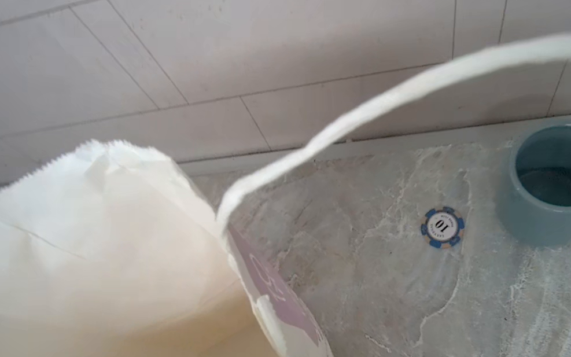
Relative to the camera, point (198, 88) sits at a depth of 429 mm.
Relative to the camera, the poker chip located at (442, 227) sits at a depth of 359 mm.
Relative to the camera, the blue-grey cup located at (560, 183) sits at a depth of 331 mm.
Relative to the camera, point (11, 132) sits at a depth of 527 mm.
